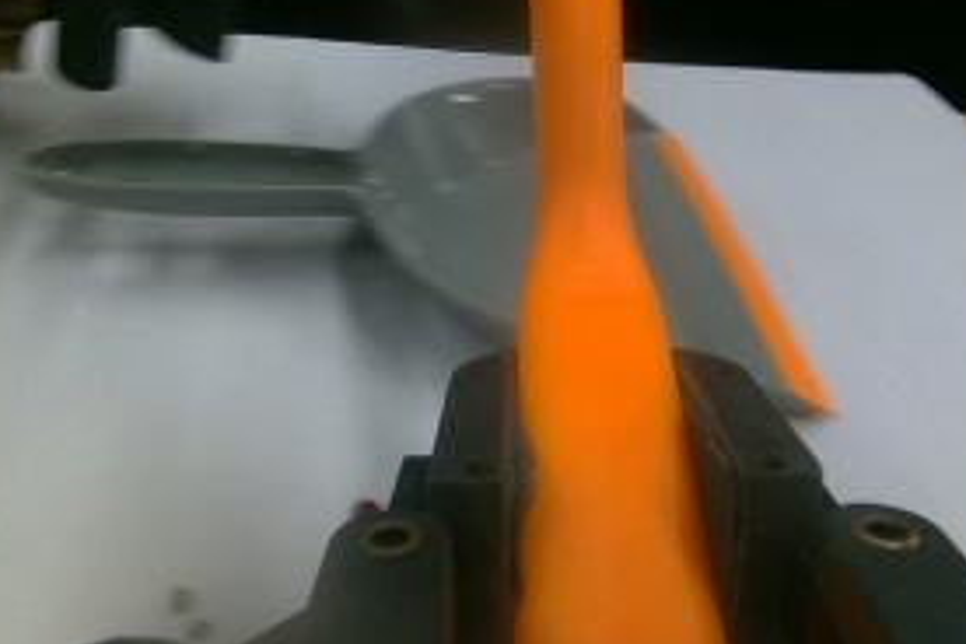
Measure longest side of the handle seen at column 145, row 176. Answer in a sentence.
The overall length of the handle seen at column 145, row 176 works out to 10.1 cm.
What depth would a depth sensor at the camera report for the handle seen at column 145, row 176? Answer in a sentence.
The camera sees the handle seen at column 145, row 176 at a depth of 23.7 cm.
